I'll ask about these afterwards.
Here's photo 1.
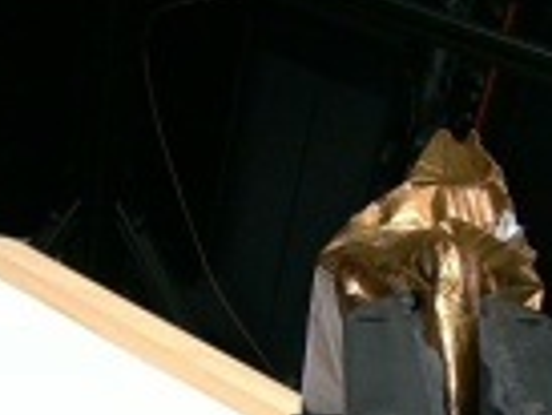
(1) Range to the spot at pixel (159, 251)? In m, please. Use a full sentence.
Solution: In this image, the depth of the spot at pixel (159, 251) is roughly 1.55 meters.
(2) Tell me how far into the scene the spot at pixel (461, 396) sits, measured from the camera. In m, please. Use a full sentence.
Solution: From where the picture was taken, the spot at pixel (461, 396) is about 0.09 meters away.
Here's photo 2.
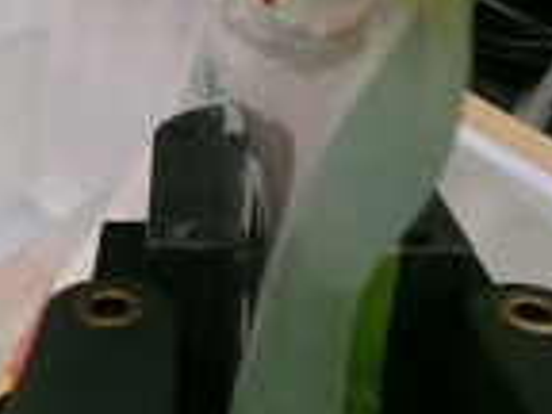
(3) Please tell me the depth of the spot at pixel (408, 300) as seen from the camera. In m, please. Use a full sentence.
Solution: The camera is separated from the spot at pixel (408, 300) by 0.08 meters.
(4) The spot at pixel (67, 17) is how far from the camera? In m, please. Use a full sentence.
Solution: By my estimate, the spot at pixel (67, 17) is 0.21 meters from the camera.
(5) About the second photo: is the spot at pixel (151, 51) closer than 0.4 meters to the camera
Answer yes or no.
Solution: yes
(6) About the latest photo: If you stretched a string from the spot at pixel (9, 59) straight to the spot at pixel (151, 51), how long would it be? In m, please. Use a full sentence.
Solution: The straight-line distance between the spot at pixel (9, 59) and the spot at pixel (151, 51) is 0.04 meters.
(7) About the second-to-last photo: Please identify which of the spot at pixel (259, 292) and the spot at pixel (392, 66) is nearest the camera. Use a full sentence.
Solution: Comparing how far the spot at pixel (259, 292) and the spot at pixel (392, 66) are from the camera, the nearer is the spot at pixel (392, 66).
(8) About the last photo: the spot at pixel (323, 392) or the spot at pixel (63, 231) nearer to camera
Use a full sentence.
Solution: Checking the spot at pixel (323, 392) against the spot at pixel (63, 231), the one with less depth is the spot at pixel (323, 392).
